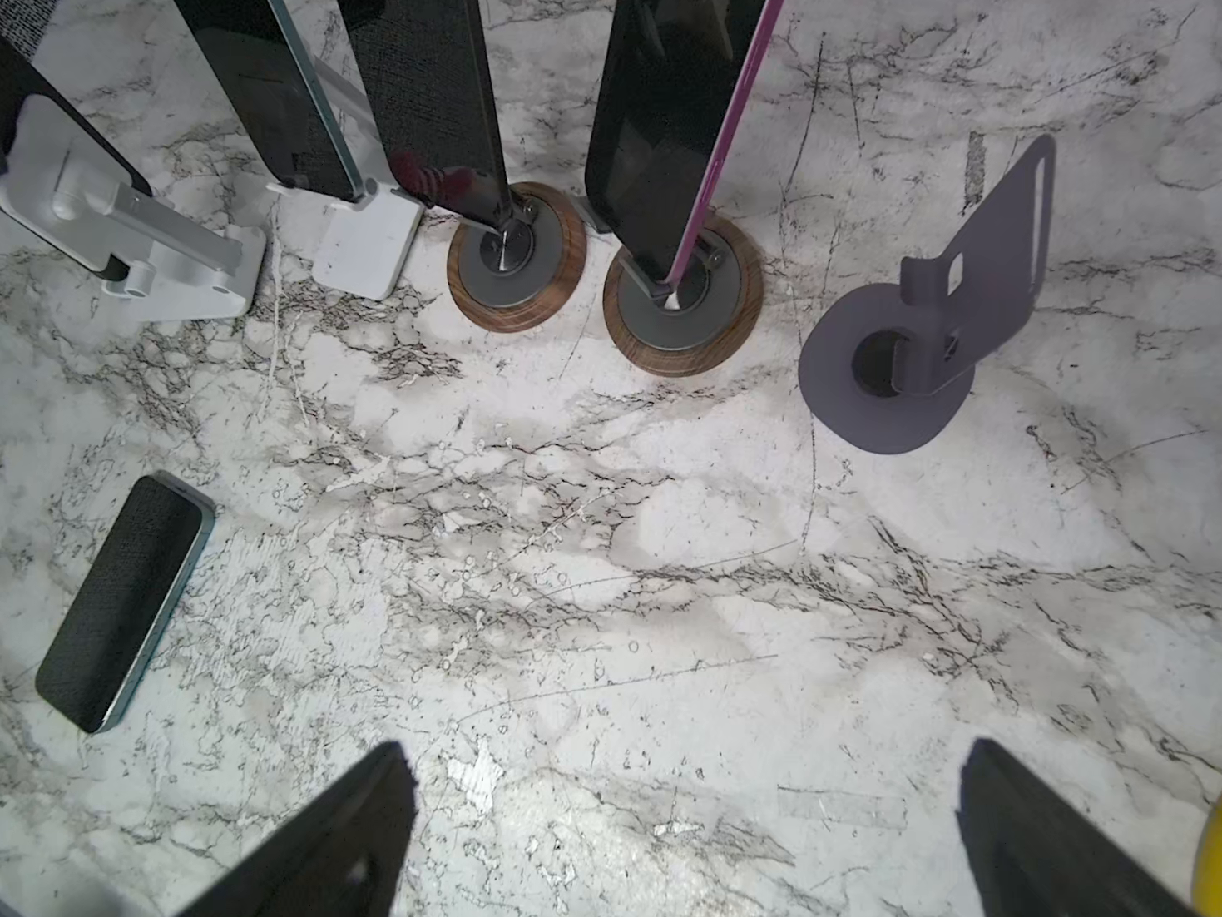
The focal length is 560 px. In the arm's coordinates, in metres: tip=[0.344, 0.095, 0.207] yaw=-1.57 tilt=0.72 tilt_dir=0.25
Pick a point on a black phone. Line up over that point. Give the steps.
Black phone: pixel (236, 15)
Where the gripper would land: (757, 658)
Error right in the picture ≈ -0.233 m
Error up in the picture ≈ 0.284 m
Picture right, in the arm's axes = (cos(yaw), sin(yaw)) = (cos(-1.57), sin(-1.57)) = (0.001, -1.000)
Picture up, in the arm's axes = (-sin(yaw), cos(yaw)) = (1.000, 0.001)
Move = error right × picture right + error up × picture up = -0.233 × (0.001, -1.000) + 0.284 × (1.000, 0.001) = (0.284, 0.233) m
Target = tip + move = (0.344, 0.095) + (0.284, 0.233) = (0.628, 0.328) m
Distance to move = √(0.284² + 0.233²) = 0.367 m
Already lined up (within 0.02 m)? 0.367 ≥ 0.02, so no
